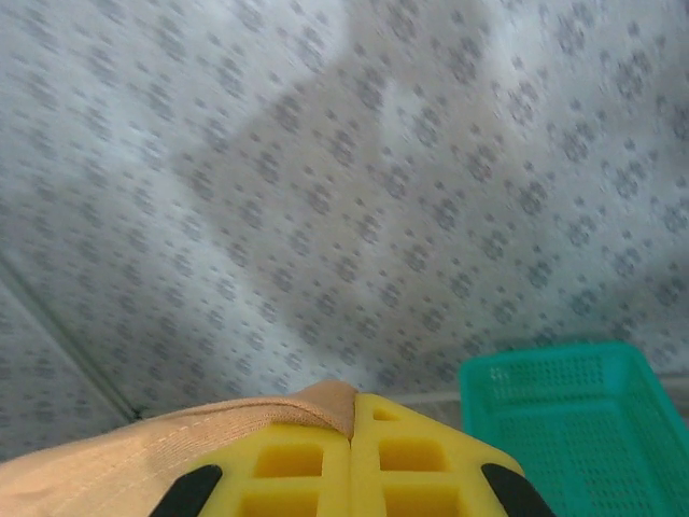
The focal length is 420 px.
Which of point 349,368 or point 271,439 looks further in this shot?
point 349,368

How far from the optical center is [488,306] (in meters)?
0.678

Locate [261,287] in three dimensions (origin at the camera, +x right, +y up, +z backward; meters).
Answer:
(-0.149, -0.049, -0.740)

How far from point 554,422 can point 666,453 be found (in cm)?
15.2

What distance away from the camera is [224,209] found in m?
0.663

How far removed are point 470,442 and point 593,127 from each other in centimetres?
54.9

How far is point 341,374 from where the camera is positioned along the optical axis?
32.72 inches

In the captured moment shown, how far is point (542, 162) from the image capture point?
21.10 inches

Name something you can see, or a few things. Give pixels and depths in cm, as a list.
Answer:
- t-shirt [194, 431]: 8.3 cm
- basket [581, 420]: 65.2 cm

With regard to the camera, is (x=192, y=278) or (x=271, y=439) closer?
(x=271, y=439)

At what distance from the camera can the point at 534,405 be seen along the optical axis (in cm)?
68.8

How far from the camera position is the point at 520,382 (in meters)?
0.681

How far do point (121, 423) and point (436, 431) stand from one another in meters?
1.154

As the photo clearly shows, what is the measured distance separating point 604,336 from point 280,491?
750 millimetres

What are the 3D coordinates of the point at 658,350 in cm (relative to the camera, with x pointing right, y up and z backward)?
(50.1, -14.7, -66.7)

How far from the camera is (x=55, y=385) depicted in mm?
879

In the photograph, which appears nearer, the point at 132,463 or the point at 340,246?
the point at 132,463

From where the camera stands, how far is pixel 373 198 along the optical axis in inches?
23.90
